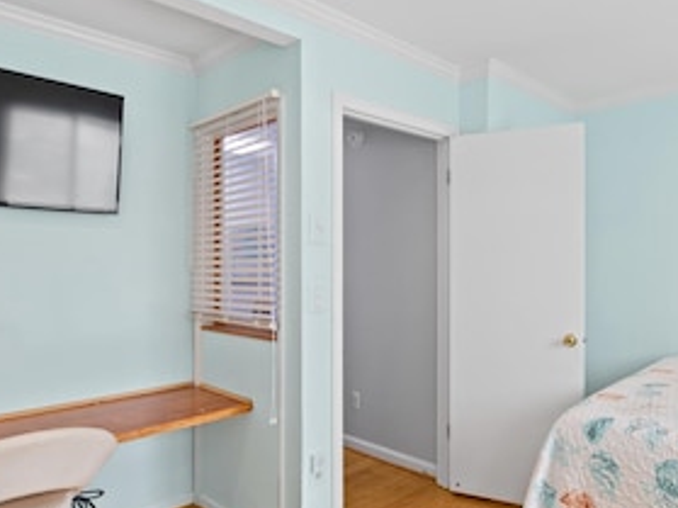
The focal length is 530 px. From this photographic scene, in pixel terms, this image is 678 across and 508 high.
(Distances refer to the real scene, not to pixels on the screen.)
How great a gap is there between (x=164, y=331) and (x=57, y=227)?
0.71 m

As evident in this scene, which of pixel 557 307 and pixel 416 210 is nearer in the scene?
pixel 557 307

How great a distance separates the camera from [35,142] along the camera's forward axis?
274cm

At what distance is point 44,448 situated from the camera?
197cm

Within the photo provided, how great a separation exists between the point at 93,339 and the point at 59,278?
1.07 feet

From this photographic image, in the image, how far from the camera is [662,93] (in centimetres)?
286

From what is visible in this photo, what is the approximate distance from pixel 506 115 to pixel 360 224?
1.33 m

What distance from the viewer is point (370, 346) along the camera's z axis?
378 centimetres

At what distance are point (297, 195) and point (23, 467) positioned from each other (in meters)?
1.30

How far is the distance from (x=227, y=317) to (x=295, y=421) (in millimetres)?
721

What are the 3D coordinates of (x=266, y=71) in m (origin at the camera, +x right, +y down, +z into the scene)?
(-0.28, -0.86, 2.63)

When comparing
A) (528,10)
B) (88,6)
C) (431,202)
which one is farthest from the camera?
(431,202)

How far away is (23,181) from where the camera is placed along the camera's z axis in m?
2.73

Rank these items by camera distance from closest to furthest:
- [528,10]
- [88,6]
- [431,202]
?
[528,10] → [88,6] → [431,202]

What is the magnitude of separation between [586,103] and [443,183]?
1.23 m

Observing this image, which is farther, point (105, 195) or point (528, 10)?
point (105, 195)

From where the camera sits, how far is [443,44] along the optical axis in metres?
2.66

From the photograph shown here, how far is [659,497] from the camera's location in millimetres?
1545

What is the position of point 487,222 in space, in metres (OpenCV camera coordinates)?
(0.86, -0.18, 2.81)

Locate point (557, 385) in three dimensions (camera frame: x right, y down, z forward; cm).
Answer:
(116, 68, 255)

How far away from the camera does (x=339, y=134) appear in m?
2.51

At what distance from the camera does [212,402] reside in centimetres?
281
